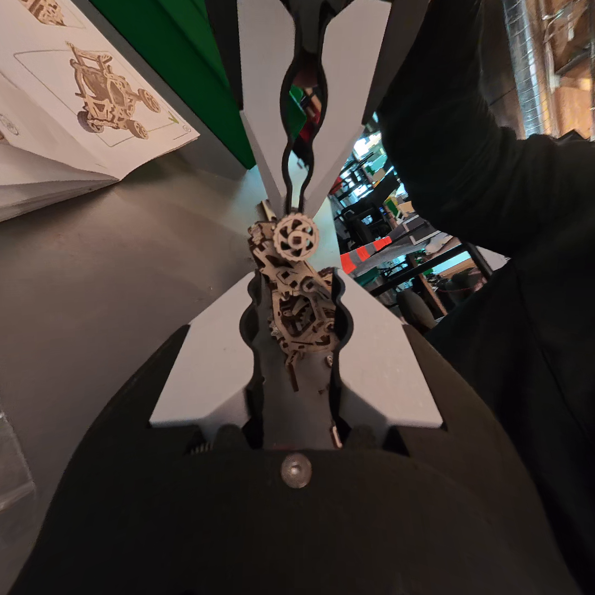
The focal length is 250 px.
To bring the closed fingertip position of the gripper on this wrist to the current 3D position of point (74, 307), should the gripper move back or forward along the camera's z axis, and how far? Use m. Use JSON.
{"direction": "back", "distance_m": 0.038}

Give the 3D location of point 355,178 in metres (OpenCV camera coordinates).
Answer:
(1.046, -2.146, 4.495)

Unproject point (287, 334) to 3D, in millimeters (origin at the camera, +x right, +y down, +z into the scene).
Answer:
(-6, 22, 150)

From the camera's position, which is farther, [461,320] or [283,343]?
[461,320]

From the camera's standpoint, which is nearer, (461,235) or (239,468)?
(239,468)

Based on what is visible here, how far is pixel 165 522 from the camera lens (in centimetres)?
4.3

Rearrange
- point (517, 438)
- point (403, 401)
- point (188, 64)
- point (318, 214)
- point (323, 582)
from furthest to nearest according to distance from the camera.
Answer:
1. point (318, 214)
2. point (188, 64)
3. point (517, 438)
4. point (403, 401)
5. point (323, 582)

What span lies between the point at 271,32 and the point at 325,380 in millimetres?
246

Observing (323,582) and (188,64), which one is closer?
(323,582)

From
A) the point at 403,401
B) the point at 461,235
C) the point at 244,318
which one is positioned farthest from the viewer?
the point at 461,235

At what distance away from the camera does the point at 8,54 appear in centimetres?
13.8

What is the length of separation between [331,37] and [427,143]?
19.7cm

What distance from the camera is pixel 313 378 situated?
235 mm

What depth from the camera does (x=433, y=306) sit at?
2.52 metres

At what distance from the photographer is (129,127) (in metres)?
0.17

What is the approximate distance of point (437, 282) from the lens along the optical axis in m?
2.61

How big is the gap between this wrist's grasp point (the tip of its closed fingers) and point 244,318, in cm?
6.3

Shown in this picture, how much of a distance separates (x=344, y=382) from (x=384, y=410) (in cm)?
1.2

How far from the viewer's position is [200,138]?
0.29 meters

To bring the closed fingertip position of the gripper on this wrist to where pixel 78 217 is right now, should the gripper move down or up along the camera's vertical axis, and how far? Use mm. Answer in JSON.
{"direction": "up", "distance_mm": 28}

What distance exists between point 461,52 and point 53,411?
0.33 m

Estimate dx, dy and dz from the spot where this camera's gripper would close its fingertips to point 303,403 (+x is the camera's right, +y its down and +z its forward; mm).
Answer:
(5, 103, 55)

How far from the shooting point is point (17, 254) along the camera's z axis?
0.11 m

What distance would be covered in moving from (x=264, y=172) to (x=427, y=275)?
2927 millimetres

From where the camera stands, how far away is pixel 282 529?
0.04 meters

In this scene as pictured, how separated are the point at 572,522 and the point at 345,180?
5.03 metres

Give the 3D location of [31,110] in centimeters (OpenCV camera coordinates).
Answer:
(-11.8, -8.3, 11.1)
